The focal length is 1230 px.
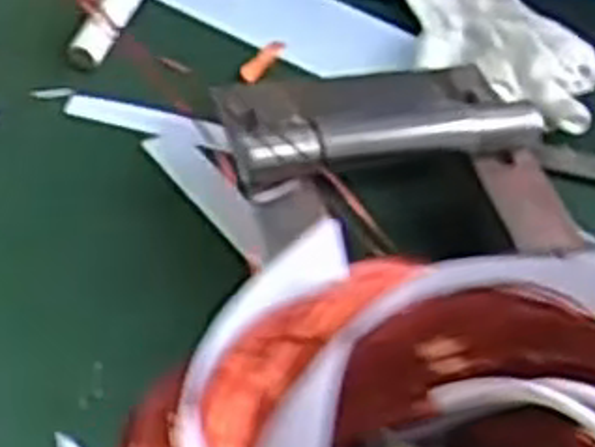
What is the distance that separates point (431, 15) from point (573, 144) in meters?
0.10

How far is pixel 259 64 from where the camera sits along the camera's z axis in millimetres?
625

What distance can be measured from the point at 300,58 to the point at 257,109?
7.9 centimetres

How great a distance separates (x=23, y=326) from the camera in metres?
0.49

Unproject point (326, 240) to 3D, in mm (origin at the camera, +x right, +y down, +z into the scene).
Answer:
(6, 4, 278)

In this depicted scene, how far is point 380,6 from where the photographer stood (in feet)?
2.17

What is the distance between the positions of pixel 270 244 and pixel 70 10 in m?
0.21

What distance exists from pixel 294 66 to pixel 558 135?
0.450ft

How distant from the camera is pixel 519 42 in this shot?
625 mm

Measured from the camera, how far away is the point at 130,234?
528 millimetres

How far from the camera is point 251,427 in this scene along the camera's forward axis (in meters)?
0.25

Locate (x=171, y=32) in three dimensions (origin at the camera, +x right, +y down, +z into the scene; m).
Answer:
(-0.067, -0.101, 0.641)

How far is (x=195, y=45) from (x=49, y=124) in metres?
0.10

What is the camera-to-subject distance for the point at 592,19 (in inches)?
27.28

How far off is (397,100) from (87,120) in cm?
14.9

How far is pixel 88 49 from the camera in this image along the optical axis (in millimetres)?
607

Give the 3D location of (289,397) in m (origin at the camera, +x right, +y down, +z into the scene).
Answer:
(-0.002, 0.035, 0.252)

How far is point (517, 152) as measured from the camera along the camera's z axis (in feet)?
1.84
